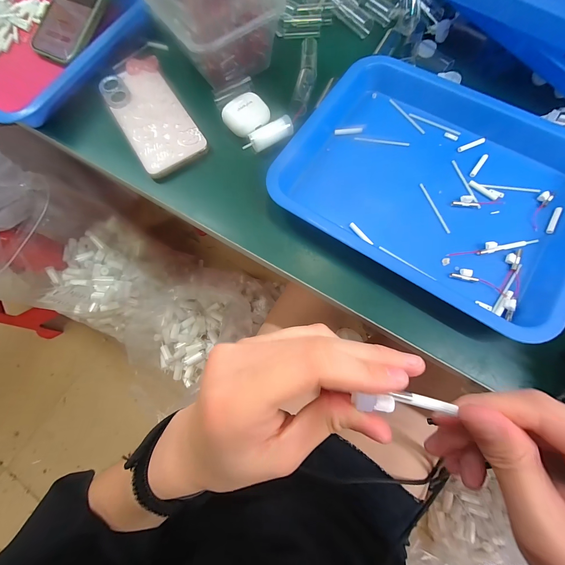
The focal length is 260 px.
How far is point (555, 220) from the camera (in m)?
0.252
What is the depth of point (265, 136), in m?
0.283
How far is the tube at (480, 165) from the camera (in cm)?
27.5
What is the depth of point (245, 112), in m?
0.281
